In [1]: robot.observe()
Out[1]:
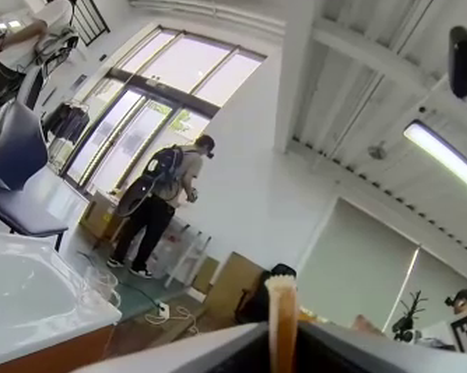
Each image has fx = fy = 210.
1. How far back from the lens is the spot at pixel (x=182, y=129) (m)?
3.92
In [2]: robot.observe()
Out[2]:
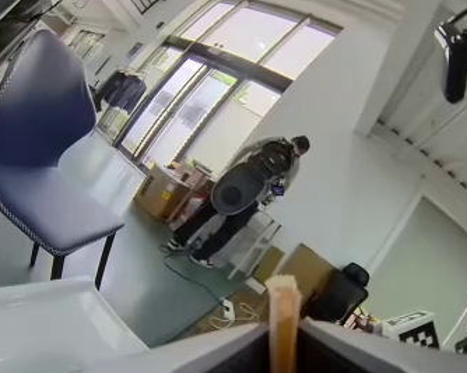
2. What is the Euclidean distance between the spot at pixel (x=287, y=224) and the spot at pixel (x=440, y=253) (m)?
2.18
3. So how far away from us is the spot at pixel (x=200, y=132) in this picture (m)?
3.57
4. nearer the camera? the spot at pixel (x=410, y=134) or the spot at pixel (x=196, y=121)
spot at pixel (x=410, y=134)
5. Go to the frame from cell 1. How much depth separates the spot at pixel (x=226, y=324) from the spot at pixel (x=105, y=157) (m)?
1.62
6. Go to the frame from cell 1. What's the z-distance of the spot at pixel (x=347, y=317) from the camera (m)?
2.43
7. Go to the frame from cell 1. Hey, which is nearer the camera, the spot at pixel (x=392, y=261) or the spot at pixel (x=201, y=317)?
spot at pixel (x=201, y=317)
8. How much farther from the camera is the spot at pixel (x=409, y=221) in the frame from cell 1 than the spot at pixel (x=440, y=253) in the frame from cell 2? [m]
0.69
